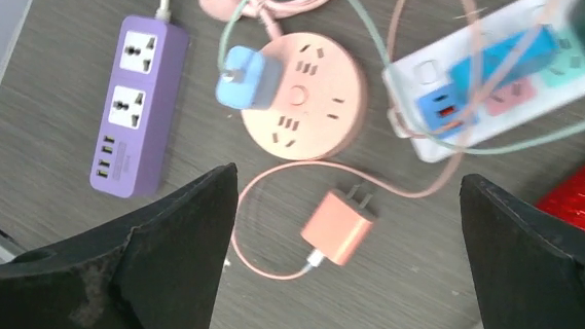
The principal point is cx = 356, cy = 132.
### How many mm is the purple power strip from the camera along each axis? The axes are x right, y down, z forward; give signed x, y, z.
(-178, -80, 386)

### quick one: x, y, z of the blue plug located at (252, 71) from the camera in mm? axes x right, y down, z forward.
(-72, -42, 309)

